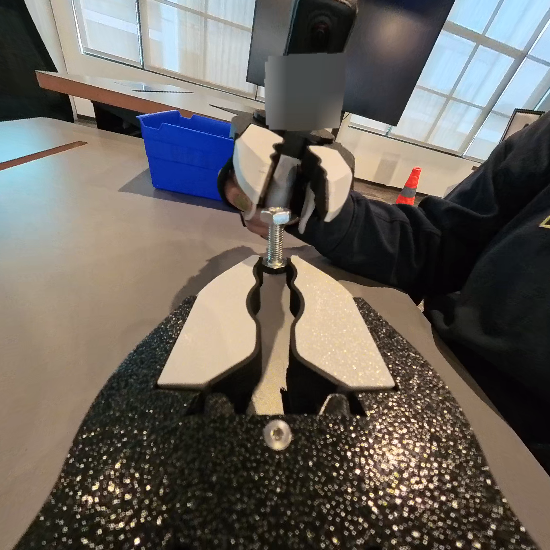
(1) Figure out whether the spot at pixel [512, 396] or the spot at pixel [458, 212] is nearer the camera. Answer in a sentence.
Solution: In the comparison between the spot at pixel [458, 212] and the spot at pixel [512, 396], the closer to the camera is the spot at pixel [512, 396].
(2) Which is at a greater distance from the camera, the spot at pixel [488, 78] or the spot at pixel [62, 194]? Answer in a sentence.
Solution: Of the two, the spot at pixel [488, 78] and the spot at pixel [62, 194], the farther is the spot at pixel [488, 78].
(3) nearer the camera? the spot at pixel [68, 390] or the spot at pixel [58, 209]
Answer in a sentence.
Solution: Between the spot at pixel [68, 390] and the spot at pixel [58, 209], the one more in the foreground is the spot at pixel [68, 390].
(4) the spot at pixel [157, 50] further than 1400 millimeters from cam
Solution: yes
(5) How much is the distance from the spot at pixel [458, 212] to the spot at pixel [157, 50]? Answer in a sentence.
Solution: A straight line from the spot at pixel [458, 212] to the spot at pixel [157, 50] would be 4320 millimeters long.
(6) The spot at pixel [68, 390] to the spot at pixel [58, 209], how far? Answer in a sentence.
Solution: The Euclidean distance from the spot at pixel [68, 390] to the spot at pixel [58, 209] measures 258 millimeters.
